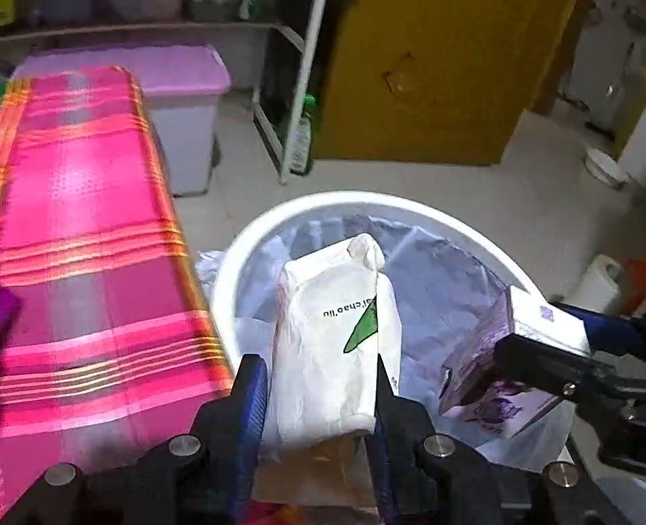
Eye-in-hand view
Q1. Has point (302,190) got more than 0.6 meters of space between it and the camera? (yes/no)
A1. Yes.

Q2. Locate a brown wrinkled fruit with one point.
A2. Not found.

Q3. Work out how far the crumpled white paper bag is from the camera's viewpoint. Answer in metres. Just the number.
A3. 0.110

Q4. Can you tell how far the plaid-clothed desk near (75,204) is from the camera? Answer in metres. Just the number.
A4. 0.213

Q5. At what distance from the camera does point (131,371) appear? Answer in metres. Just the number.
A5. 0.153

